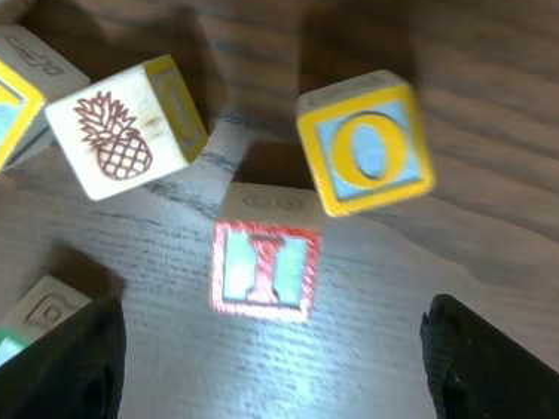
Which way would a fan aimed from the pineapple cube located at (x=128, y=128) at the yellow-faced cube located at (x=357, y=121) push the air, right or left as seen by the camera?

Right

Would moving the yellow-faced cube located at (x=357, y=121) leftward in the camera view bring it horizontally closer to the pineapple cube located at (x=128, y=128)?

Yes

